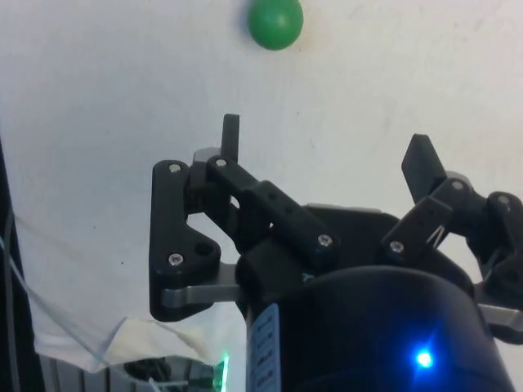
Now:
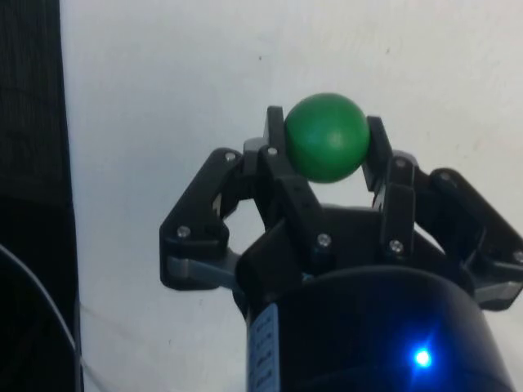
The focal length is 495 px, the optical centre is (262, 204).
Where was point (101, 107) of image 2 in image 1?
out of view
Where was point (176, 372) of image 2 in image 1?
[131, 297]
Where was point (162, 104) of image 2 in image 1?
out of view
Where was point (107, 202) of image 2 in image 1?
[29, 97]
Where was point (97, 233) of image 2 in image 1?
[22, 137]
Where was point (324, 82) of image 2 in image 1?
out of view
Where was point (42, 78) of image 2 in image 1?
out of view
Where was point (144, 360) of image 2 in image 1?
[94, 284]
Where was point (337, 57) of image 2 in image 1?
out of view
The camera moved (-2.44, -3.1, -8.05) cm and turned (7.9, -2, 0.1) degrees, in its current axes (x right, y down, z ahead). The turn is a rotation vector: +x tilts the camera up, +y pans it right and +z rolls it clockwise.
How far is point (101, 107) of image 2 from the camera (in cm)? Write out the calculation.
Match in image 1: out of view, so can't triangulate
Depth ≈ 49.1 cm
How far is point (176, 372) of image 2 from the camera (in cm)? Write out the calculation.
Match in image 1: (131, 297)
Lens distortion: small
With the camera's turn undone = (131, 297) rotated by (-7.9, 2, -0.1) degrees = (145, 369)
Disparity in x = 145 - 176 = -31 px
Pixels from centre = 145 - 262 = -117 px
Depth = (focal length * move right - pixels from centre * move ahead) / disparity = (495 * (-2.44) - (-117) * (-8.05)) / (-31) = (-1207.8 - 941.85) / (-31) = -2149.65 / (-31) = 69.3 cm
